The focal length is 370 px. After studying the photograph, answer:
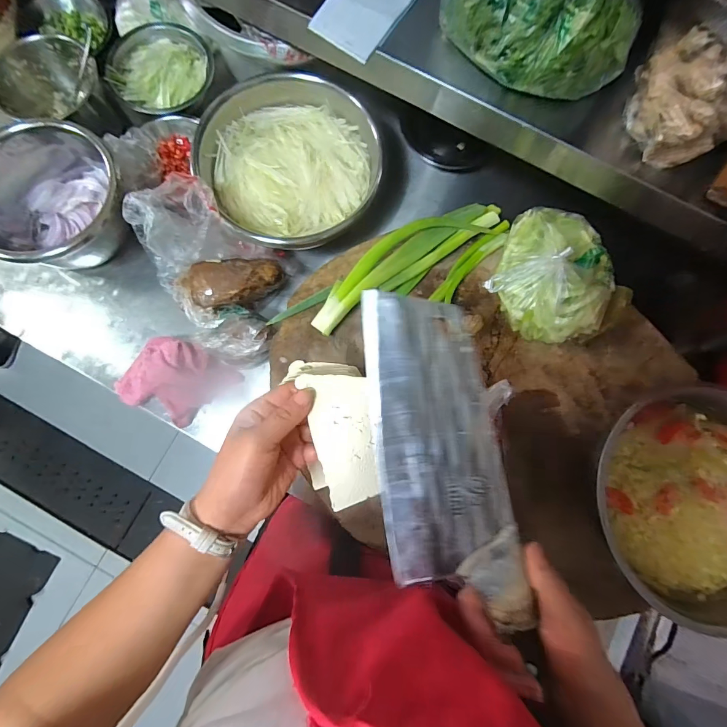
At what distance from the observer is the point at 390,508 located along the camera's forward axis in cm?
24.1

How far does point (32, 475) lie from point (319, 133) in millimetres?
1443

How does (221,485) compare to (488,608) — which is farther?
(221,485)

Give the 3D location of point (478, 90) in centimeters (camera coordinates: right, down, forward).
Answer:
(13.9, -33.0, 44.2)

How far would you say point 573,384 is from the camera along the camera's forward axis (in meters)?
0.472

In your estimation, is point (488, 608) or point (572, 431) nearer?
point (488, 608)

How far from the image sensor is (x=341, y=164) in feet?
1.814

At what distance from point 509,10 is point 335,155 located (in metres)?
0.276

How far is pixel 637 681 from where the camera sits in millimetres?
1279

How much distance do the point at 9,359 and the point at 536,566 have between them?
5.701 feet

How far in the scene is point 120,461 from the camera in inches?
50.67

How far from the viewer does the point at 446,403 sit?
0.237m

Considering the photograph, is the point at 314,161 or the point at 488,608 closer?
the point at 488,608

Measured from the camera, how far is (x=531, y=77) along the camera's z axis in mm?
379

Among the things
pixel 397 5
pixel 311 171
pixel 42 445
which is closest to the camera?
pixel 397 5

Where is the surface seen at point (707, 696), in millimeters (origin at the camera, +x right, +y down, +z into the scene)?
(1077, 1044, 1145)

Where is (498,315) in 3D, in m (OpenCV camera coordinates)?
(0.179, -0.064, 0.484)

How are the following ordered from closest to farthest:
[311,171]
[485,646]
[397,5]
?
[485,646] < [397,5] < [311,171]

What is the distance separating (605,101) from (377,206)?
340 mm

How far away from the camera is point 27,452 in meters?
1.252

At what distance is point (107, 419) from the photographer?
1303mm

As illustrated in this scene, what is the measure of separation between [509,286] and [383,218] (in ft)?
1.074

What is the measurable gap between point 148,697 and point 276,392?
0.198 metres
